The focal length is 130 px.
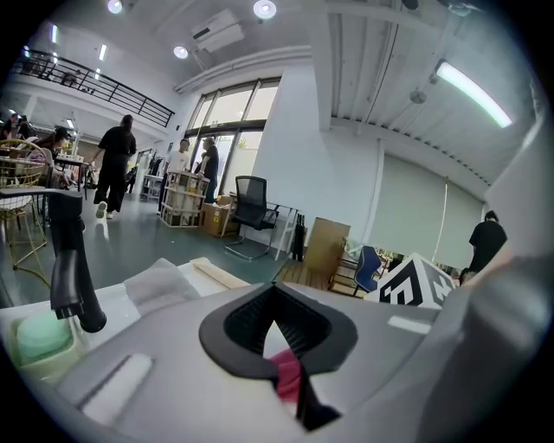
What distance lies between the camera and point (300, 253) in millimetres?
2146

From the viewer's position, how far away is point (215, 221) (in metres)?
1.945

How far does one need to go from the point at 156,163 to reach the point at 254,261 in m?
4.542

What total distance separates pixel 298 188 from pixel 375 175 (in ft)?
4.595

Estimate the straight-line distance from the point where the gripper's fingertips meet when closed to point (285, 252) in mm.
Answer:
2070

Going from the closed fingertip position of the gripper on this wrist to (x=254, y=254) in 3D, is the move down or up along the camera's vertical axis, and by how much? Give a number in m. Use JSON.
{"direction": "down", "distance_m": 0.434}

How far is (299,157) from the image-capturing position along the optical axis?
225.5cm

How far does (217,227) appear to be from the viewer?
1.954 meters

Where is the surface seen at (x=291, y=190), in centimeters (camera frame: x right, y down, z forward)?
(34.9, -50.2, 231.1)

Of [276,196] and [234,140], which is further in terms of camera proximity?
[234,140]

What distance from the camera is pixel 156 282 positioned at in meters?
0.191

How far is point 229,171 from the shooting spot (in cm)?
309.8

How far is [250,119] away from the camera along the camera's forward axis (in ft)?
9.481

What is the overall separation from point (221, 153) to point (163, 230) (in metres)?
2.592

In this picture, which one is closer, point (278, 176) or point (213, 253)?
point (213, 253)

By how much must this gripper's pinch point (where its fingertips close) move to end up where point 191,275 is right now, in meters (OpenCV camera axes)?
(-0.195, 0.080, 0.153)

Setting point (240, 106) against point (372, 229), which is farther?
point (240, 106)

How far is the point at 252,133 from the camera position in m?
2.898

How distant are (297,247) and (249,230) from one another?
2.973 ft

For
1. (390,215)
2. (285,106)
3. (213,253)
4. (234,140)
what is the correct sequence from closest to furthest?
(213,253) < (390,215) < (285,106) < (234,140)

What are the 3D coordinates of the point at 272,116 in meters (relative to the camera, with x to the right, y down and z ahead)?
(0.009, -2.216, 2.407)

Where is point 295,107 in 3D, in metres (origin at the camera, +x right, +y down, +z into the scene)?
(0.499, -2.334, 2.238)

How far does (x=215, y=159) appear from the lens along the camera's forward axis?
213.3 centimetres

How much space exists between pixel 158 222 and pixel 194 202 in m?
0.679

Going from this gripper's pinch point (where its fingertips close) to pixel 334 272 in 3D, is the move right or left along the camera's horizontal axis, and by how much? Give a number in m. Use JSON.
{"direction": "right", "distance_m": 0.998}

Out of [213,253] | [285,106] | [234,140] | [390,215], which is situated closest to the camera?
[213,253]

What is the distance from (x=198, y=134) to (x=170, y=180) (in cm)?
270.6
